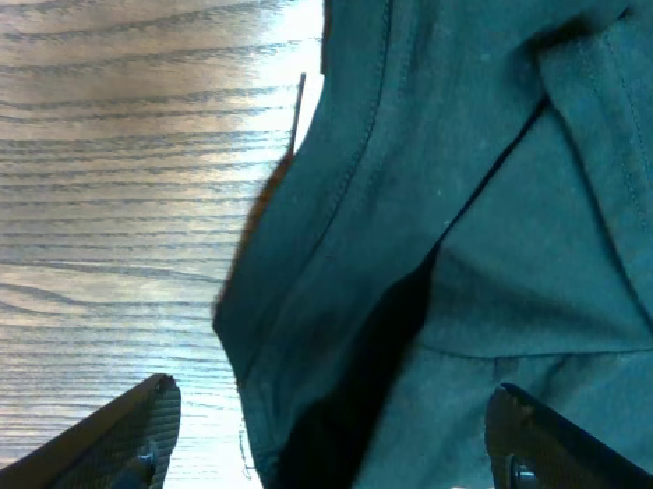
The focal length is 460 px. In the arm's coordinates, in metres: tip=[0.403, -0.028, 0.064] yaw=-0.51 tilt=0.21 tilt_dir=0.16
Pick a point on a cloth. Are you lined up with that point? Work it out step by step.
Cloth: at (547, 124)
Where the gripper would land: (302, 273)
Gap right in the picture ≈ 0.085 m
Gap up in the picture ≈ 0.051 m
Picture right, in the arm's axes = (cos(yaw), sin(yaw)) = (cos(-0.51), sin(-0.51)) = (0.873, -0.488)
Picture up, in the arm's axes = (-sin(yaw), cos(yaw)) = (0.488, 0.873)
Move = gap right × picture right + gap up × picture up = 0.085 × (0.873, -0.488) + 0.051 × (0.488, 0.873) = (0.099, 0.003) m
Goal = tip + move = (0.403, -0.028) + (0.099, 0.003) = (0.502, -0.025) m
Distance to move = √(0.099² + 0.003²) = 0.099 m
Lined up (within 0.02 m)? 0.099 ≥ 0.02, so no
